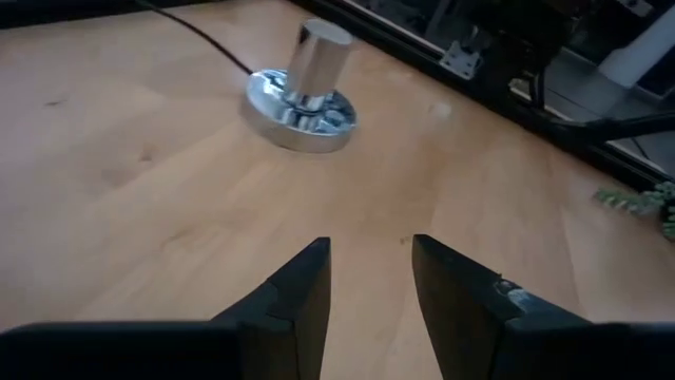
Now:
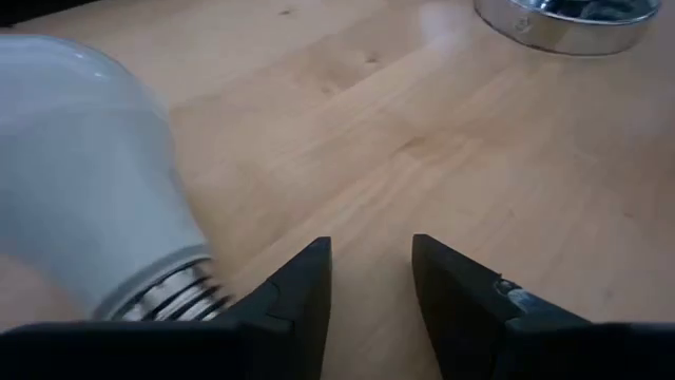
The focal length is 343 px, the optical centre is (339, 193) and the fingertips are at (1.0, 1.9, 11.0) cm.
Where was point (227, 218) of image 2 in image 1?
out of view
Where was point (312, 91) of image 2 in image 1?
[86, 190]
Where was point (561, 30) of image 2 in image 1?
[298, 133]
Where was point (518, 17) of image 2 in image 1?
[268, 126]
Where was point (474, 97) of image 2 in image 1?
[234, 187]
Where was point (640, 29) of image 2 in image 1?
[347, 136]
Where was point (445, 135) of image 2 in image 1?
[206, 224]
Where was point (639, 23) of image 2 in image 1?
[346, 133]
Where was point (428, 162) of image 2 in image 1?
[192, 248]
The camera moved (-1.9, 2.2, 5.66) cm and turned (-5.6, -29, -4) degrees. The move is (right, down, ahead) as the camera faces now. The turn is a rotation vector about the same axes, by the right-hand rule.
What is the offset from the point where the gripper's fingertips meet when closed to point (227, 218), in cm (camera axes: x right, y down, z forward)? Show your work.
Match in image 1: out of view, so can't triangulate
Depth by eye ≈ 12.7 cm
Right of the camera = (x - centre x) × depth / focal length = (227 - 339) × 12.7 / 343 = -4.1 cm
Down from the camera = (y - centre y) × depth / focal length = (218 - 193) × 12.7 / 343 = 0.9 cm
Offset = (right, down, depth) - fingertips = (-4.1, 0.9, 12.7) - (1.0, 1.9, 11.0) = (-5.1, -1.0, 1.7) cm
Would closing now pinch that exact spot? no
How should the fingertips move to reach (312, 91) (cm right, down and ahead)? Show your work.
Match in image 1: (86, 190)
Lens distortion: small
With the camera's turn undone = (86, 190) rotated by (5.6, 29, 4) degrees = (295, 150)
Shift in y = 150 - 91 = 59 px
Pixels from centre = 150 - 193 = -43 px
Depth = (focal length × move down - pixels from centre × move ahead) / shift = (343 × 2.2 - (-43) × 5.66) / 59 = (754.6 - (-243.38)) / 59 = 997.98 / 59 = 16.9 cm
Right of the camera = (x - centre x) × depth / focal length = (312 - 339) × 16.9 / 343 = -1.3 cm
Down from the camera = (y - centre y) × depth / focal length = (91 - 193) × 16.9 / 343 = -5.0 cm
Offset = (right, down, depth) - fingertips = (-1.3, -5.0, 16.9) - (1.0, 1.9, 11.0) = (-2.3, -6.9, 5.9) cm
Would closing now pinch that exact spot? no
